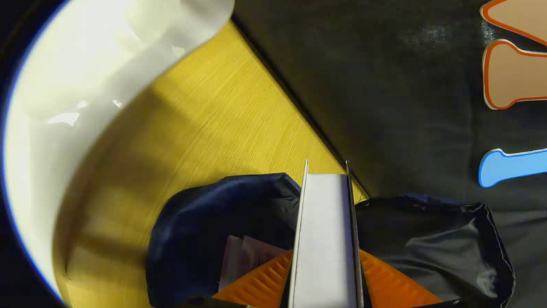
Tell me how far into the scene pixel x=364, y=261 sits, measured from the camera.
=> It's roughly 10.6cm from the lens.
Check which of pixel x=312, y=286 and pixel x=301, y=158 is farther from the camera.
=> Looks like pixel x=301, y=158.
What's the spatial distance between pixel x=364, y=261 and pixel x=271, y=219?
=> The distance is about 16.4cm.
From where the camera sits, does pixel x=256, y=293 lie nearer than pixel x=494, y=89?
=> yes
